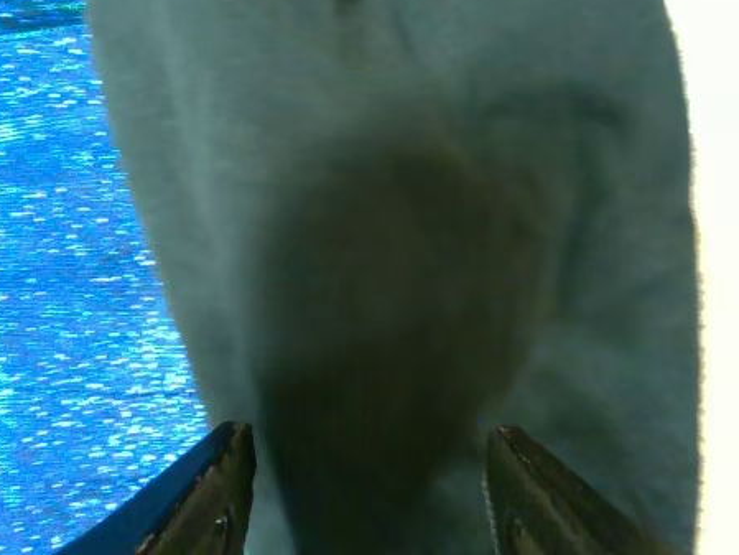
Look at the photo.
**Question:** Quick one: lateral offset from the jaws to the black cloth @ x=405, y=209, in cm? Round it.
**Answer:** 1 cm right

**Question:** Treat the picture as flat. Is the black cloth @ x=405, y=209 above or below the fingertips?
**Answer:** above

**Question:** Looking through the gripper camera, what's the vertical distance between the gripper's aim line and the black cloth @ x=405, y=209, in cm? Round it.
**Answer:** 3 cm up

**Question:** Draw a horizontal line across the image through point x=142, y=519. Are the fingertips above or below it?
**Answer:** above

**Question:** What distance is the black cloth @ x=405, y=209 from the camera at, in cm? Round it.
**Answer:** 12 cm

